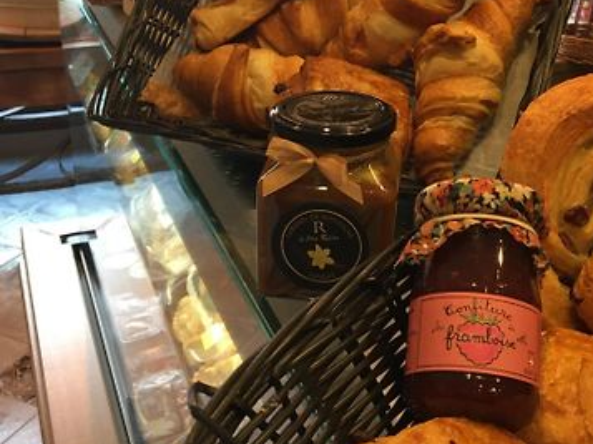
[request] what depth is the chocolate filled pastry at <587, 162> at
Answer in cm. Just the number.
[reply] 71.8
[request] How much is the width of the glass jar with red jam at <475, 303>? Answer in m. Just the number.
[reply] 0.061
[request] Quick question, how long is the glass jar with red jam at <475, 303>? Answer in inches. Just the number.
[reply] 4.5
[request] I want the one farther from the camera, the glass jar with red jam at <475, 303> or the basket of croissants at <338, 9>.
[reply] basket of croissants
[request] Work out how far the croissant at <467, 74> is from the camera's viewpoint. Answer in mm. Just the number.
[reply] 881
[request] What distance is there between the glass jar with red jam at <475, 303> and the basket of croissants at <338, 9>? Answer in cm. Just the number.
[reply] 39.1
